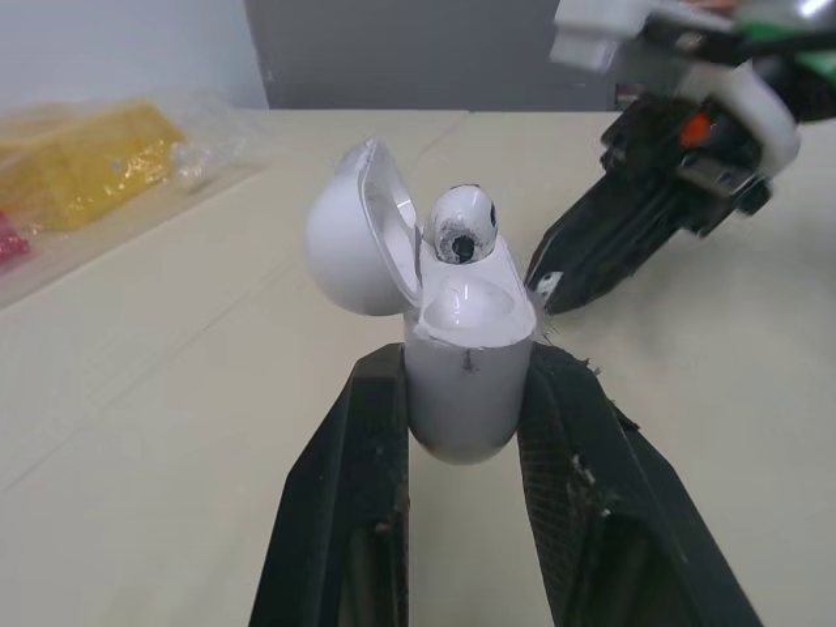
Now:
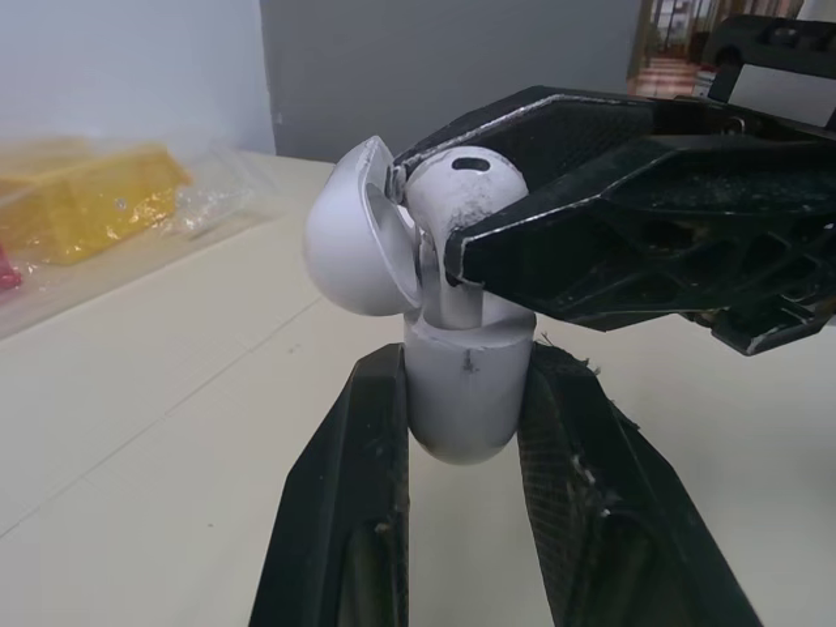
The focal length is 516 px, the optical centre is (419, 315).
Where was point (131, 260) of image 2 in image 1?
[131, 216]
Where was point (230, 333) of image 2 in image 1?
[234, 275]
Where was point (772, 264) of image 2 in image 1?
moved
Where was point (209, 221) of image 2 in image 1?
[205, 173]
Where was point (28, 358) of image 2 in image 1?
[39, 313]
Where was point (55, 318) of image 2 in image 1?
[62, 275]
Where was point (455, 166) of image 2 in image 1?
moved
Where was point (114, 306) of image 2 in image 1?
[118, 260]
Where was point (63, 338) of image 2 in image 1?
[71, 293]
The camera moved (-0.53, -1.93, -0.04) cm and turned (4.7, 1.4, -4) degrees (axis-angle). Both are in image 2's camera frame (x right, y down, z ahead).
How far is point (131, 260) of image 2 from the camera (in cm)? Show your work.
In image 1: (131, 216)
Lens distortion: small
With the camera's turn undone = (131, 216) rotated by (-4.7, -1.4, 4) degrees = (125, 238)
Shift in y = 238 - 260 = -22 px
Pixels from centre = 238 - 315 = -77 px
Depth = (focal length * move down - pixels from centre * move ahead) / shift = (516 * (-1.93) - (-77) * (-0.04)) / (-22) = (-995.88 - 3.08) / (-22) = -998.96 / (-22) = 45.4 cm
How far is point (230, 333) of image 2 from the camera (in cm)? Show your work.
In image 1: (234, 275)
Lens distortion: small
With the camera's turn undone = (234, 275) rotated by (-4.7, -1.4, 4) degrees = (222, 304)
Shift in y = 304 - 333 = -29 px
Pixels from centre = 304 - 315 = -11 px
Depth = (focal length * move down - pixels from centre * move ahead) / shift = (516 * (-1.93) - (-11) * (-0.04)) / (-29) = (-995.88 - 0.44) / (-29) = -996.32 / (-29) = 34.4 cm
